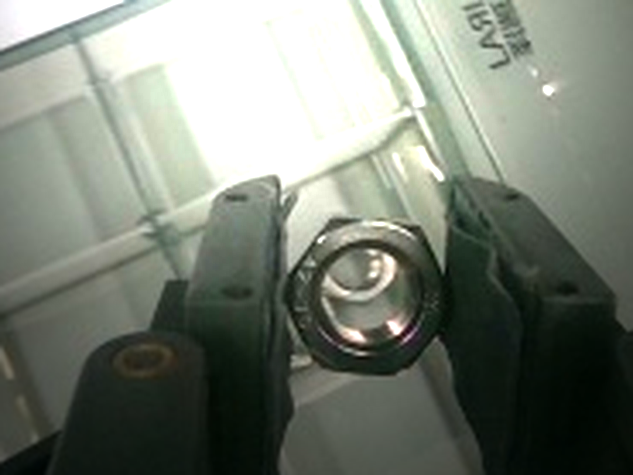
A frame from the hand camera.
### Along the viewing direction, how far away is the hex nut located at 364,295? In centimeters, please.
8.8 centimetres

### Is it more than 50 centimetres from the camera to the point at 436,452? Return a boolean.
false

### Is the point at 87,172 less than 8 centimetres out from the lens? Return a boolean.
false

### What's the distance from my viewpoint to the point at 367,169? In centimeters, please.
20.9 centimetres

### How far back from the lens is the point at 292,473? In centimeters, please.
20.4 centimetres

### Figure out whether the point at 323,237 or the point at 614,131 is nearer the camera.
the point at 323,237

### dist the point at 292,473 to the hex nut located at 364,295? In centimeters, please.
12.9 centimetres

